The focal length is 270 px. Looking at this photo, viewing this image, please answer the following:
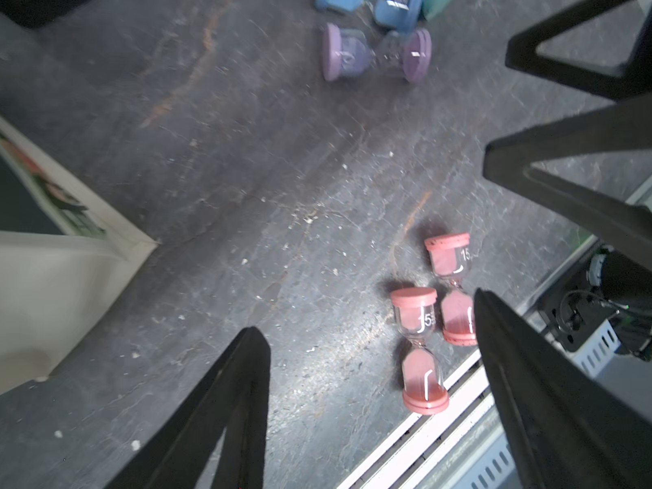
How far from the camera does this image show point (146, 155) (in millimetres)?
249

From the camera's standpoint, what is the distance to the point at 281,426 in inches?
9.89

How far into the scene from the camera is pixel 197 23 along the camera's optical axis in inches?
10.89

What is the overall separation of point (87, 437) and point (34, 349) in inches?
2.84

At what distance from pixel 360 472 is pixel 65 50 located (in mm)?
449

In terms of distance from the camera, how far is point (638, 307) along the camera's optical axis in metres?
0.284

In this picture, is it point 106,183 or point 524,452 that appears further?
point 106,183

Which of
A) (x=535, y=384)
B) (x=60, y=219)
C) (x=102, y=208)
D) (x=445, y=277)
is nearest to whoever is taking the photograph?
(x=535, y=384)

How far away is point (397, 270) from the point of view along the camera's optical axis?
1.006 ft

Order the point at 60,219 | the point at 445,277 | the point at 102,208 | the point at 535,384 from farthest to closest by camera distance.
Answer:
the point at 445,277, the point at 102,208, the point at 60,219, the point at 535,384

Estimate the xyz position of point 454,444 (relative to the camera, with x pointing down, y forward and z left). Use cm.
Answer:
(20.4, 30.0, -14.1)

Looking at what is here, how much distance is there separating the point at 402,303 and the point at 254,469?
0.212 m

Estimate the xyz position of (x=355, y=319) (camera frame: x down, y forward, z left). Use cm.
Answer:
(7.2, 28.5, -3.2)

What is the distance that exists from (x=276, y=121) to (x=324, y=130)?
5.4 cm

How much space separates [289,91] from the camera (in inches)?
11.76

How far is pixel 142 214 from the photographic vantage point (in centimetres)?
24.2

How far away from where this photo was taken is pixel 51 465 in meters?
0.202

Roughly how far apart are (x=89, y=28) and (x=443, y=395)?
1.480ft

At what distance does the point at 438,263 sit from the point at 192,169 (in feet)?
0.845

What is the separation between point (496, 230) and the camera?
0.321 m

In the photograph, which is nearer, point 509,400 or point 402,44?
point 509,400

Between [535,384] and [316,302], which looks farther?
[316,302]

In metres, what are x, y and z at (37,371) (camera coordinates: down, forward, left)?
(0.086, 0.207, 0.208)
